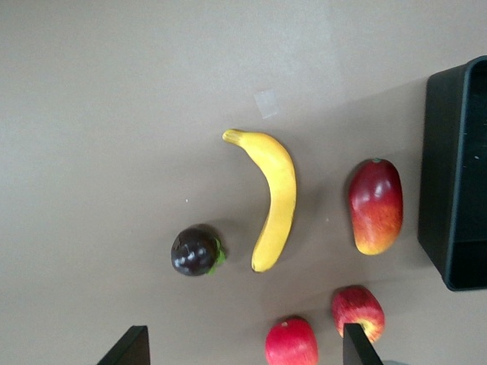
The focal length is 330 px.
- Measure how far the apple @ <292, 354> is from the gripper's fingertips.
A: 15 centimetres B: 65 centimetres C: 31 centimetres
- C
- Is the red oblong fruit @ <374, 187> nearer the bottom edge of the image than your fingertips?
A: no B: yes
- A
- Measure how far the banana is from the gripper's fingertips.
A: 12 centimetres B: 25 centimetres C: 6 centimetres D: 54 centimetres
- B
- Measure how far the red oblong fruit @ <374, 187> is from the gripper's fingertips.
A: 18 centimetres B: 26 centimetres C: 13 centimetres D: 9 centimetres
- B
